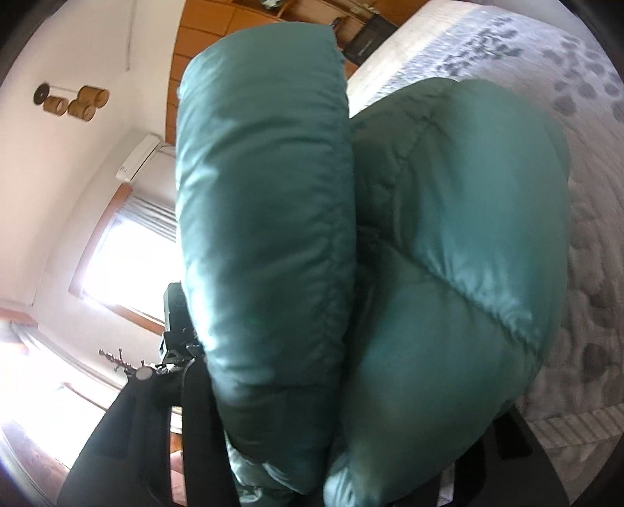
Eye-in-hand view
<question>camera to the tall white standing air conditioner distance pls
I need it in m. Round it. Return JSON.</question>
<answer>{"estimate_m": null}</answer>
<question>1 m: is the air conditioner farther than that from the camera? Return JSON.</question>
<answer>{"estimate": true}</answer>
